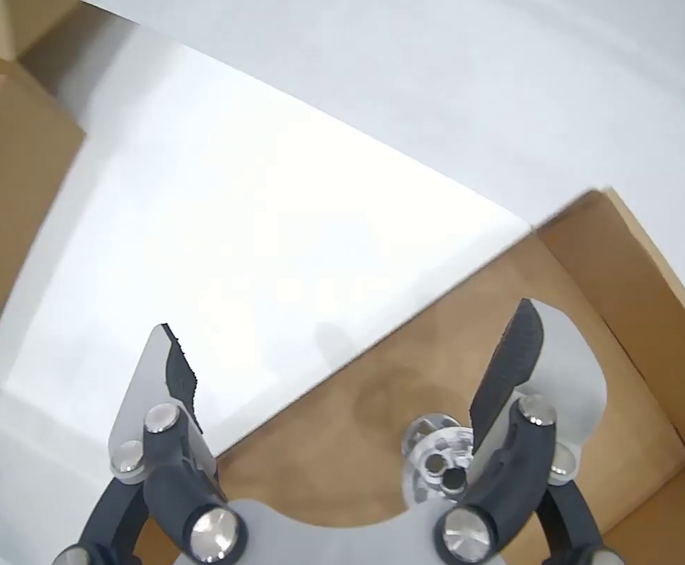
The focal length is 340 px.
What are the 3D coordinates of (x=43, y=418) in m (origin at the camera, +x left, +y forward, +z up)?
(0.216, 0.240, -0.098)

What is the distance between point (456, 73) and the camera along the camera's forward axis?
247mm

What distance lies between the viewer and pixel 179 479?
68mm

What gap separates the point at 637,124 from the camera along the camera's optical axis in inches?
9.34

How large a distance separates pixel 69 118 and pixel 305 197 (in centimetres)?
17.0

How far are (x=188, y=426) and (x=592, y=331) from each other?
242 millimetres

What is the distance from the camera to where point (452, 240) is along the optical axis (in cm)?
22.1

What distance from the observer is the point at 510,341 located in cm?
9.3

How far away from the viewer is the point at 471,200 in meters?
0.22

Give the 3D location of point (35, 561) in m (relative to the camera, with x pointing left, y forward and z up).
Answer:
(0.232, 0.238, -0.211)

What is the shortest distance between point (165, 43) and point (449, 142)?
9.00 inches

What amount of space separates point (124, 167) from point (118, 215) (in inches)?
1.42

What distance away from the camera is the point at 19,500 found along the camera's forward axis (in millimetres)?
239

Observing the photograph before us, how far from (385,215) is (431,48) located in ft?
0.47

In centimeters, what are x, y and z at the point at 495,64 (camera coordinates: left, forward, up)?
(-11.8, 24.7, 16.9)

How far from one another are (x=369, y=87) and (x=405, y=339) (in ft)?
0.61

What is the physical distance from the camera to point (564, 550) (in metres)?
0.07

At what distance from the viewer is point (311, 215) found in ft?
0.76
